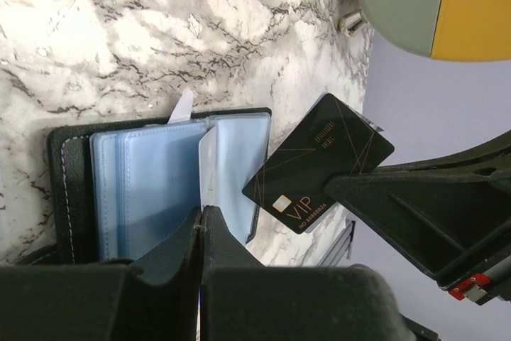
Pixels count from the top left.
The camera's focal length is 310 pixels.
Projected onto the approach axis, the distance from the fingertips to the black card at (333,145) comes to 0.055 m.
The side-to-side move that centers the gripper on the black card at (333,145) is 0.080 m right.
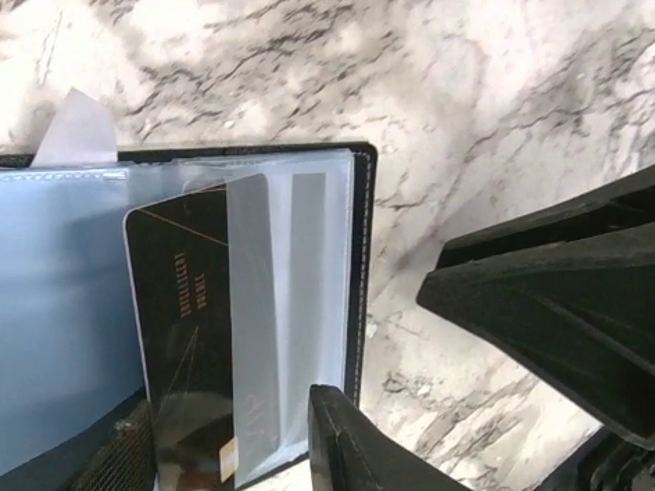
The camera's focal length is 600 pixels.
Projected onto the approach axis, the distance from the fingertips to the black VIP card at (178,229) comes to 0.019 m.
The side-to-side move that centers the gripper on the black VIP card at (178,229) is 0.011 m left.
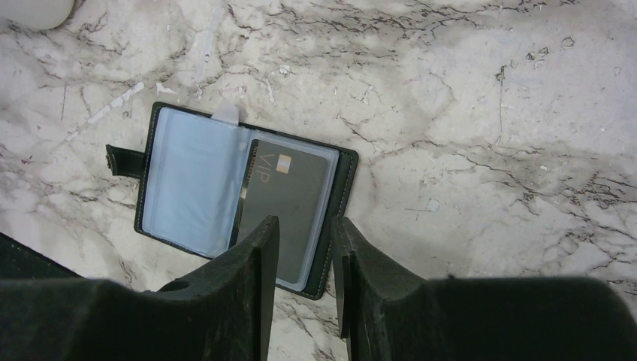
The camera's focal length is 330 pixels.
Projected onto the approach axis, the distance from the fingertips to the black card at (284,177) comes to 0.056 m.
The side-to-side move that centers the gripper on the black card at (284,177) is 0.016 m left.
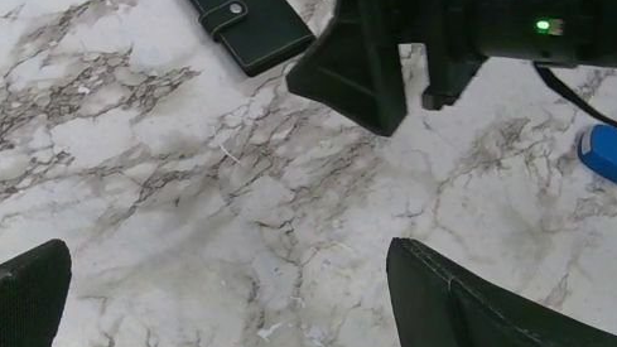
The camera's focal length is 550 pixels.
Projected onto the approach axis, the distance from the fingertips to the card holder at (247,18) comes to 0.316 m.
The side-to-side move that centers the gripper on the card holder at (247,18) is 0.004 m right.
